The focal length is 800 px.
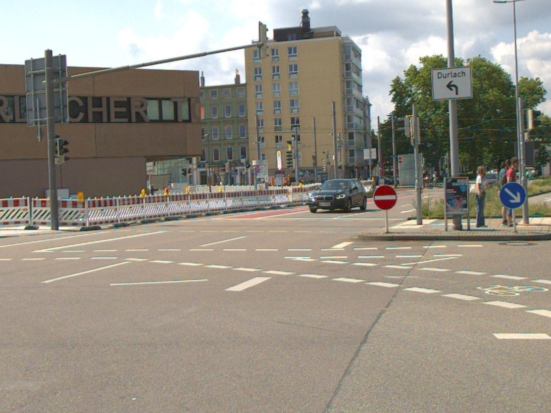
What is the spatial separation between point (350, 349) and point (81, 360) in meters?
2.32

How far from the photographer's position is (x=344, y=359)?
675 centimetres

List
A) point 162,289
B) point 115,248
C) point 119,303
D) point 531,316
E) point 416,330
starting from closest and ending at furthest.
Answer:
point 416,330 < point 531,316 < point 119,303 < point 162,289 < point 115,248

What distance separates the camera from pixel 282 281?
11.8m

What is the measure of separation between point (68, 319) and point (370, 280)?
4.78 meters

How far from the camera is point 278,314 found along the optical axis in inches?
353

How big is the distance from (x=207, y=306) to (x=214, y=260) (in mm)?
5254

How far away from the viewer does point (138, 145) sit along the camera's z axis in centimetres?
4395

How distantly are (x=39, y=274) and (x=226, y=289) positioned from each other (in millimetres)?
3737

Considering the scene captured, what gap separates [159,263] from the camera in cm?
1443

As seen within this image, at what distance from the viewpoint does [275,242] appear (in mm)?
19119

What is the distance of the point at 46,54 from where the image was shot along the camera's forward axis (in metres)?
28.2

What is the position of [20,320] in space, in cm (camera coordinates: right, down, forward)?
(-281, 120, 874)

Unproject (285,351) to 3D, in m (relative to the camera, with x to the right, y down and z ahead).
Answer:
(0.08, 1.21, 7.05)

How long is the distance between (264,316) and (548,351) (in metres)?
3.06

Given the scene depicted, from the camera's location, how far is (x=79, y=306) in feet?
31.6

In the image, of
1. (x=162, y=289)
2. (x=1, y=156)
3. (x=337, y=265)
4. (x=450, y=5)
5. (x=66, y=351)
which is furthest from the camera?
(x=1, y=156)

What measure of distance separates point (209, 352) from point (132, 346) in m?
0.72

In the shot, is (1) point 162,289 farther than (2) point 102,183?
No

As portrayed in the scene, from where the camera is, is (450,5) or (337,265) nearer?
(337,265)

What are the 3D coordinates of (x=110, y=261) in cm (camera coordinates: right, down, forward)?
(-309, 99, 1487)

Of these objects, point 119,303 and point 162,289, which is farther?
point 162,289

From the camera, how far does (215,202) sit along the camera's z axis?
3948 cm
